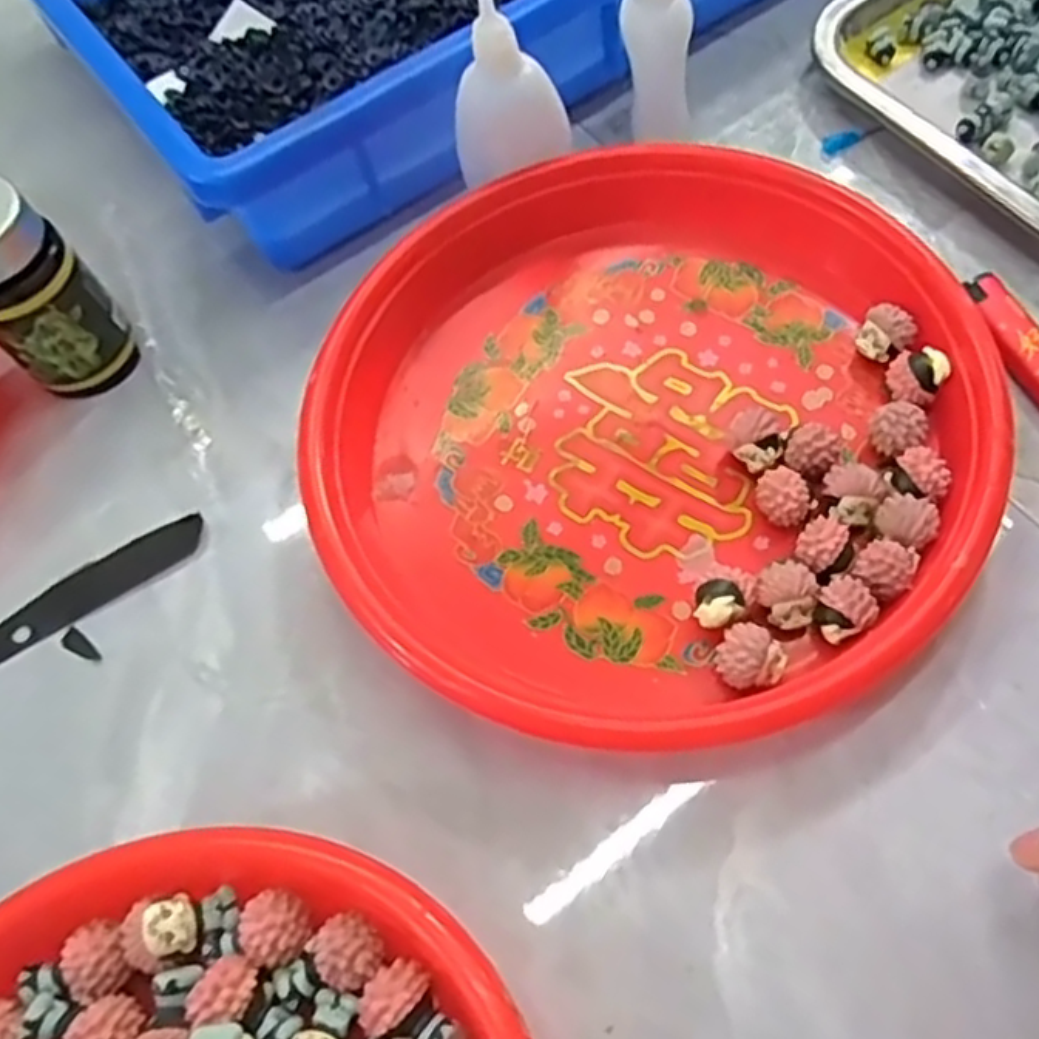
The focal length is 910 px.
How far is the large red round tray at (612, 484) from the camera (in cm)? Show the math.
Edge pixels: (296, 448), (1015, 448)
Real size ≈ 25.7 cm
Size in the image = 1015 - 296 = 719 px
Depth = focal length × real size / size in the image = 910 × 25.7 / 719 = 32.5 cm
